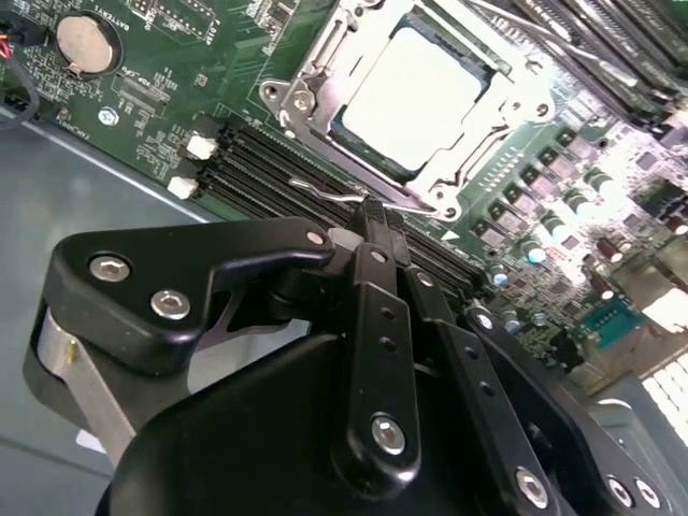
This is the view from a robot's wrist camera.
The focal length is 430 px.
- How far is the motherboard near x=162, y=65 from me, looking through this camera? Use cm. Answer in a sentence.
- It's 16.6 centimeters away.
- Depth ordering question: point x=627, y=414 in front of the cpu near x=414, y=96 relative to the camera? Yes or no?
- no
- Depth to point x=126, y=403, please. Use cm. Tell me briefly.
- About 6.5 centimeters.
